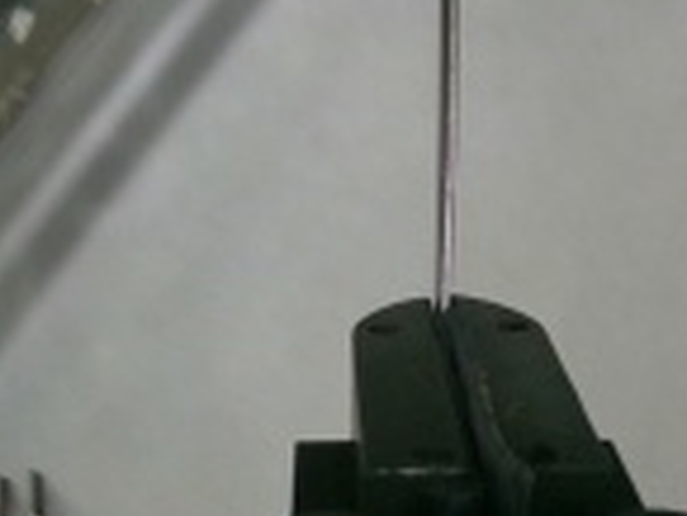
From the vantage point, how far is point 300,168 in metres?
0.19

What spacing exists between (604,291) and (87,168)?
9.8 cm

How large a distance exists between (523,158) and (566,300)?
0.094 feet

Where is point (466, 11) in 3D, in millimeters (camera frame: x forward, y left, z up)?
(206, -24, 48)

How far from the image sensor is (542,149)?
7.83 inches

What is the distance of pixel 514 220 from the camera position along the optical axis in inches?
7.64

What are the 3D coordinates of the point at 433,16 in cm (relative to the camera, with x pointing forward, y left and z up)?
(20.5, -1.8, 4.7)

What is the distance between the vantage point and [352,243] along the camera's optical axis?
19.0 centimetres

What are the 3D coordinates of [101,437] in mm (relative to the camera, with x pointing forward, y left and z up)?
(176, 41, -31)

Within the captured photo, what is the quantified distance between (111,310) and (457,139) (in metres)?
0.07

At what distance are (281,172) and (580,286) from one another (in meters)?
0.06

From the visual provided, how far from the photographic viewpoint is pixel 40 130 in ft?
0.62

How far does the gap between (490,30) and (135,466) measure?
0.353 feet

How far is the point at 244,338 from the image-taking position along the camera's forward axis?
18.3cm

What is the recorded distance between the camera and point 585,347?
18.9 cm

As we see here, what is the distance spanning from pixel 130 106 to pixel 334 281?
0.05m

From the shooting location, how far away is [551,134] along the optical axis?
0.20 meters

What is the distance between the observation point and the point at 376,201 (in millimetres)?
193
